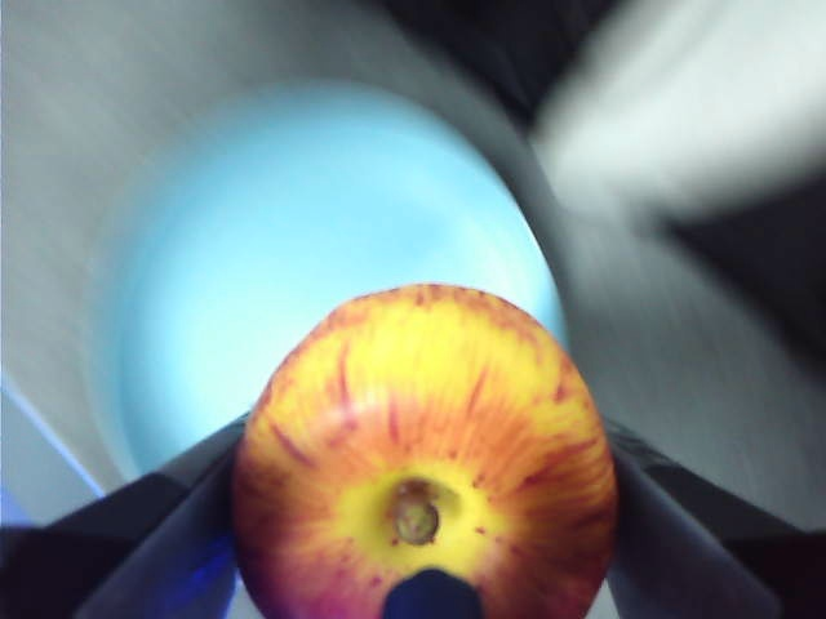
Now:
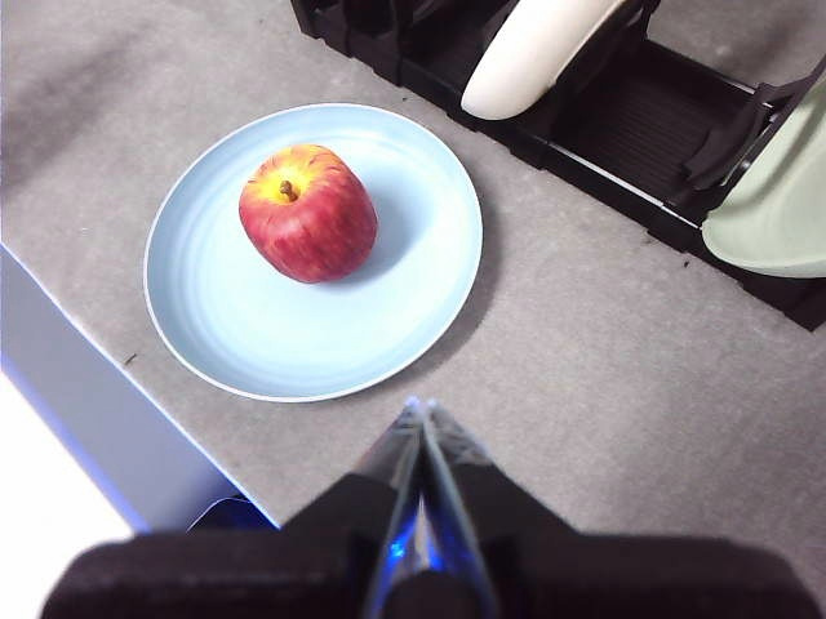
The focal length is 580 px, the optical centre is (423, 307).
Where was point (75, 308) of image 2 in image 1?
[19, 386]
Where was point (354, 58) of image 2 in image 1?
[381, 10]
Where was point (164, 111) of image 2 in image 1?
[114, 86]
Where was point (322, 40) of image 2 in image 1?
out of view
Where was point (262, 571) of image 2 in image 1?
on the gripper
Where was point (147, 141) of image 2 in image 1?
[94, 133]
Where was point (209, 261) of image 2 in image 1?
[185, 338]
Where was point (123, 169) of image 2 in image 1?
[64, 178]
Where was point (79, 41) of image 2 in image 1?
out of view
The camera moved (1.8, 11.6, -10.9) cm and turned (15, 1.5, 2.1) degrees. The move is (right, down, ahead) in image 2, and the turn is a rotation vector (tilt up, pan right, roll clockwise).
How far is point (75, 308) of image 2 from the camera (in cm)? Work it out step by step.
In image 1: (19, 386)
Lens distortion: small
Corrected for the turn = (19, 386) rotated by (-15, -1.5, -2.1) degrees = (-31, 571)
Disparity in y = 571 - 308 = 263 px
Pixels from centre = 571 - 307 = 264 px
Depth = (focal length · move down - pixels from centre · move ahead) / disparity = (580 · 11.6 - 264 · (-10.9)) / 263 = (6728 - (-2877.6)) / 263 = 9605.6 / 263 = 36.5 cm
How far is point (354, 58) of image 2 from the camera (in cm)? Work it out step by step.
In image 1: (381, 10)
Lens distortion: small
Corrected for the turn = (381, 10) rotated by (-15, -1.5, -2.1) degrees = (363, 184)
Disparity in y = 184 - 58 = 126 px
Pixels from centre = 184 - 307 = -123 px
Depth = (focal length · move down - pixels from centre · move ahead) / disparity = (580 · 11.6 - (-123) · (-10.9)) / 126 = (6728 - 1340.7) / 126 = 5387.3 / 126 = 42.8 cm
